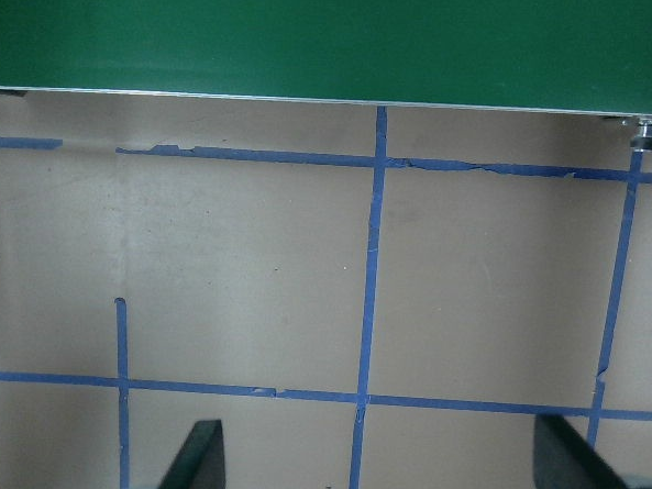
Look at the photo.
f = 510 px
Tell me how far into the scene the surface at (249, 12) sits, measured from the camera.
Roughly 394 millimetres
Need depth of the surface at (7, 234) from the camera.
Roughly 509 millimetres
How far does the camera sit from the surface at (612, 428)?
Roughly 517 millimetres
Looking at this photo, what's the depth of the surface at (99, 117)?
Roughly 484 millimetres
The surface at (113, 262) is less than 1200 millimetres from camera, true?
Yes
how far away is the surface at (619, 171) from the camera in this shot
Roughly 472 millimetres
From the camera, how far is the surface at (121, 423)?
Roughly 540 millimetres
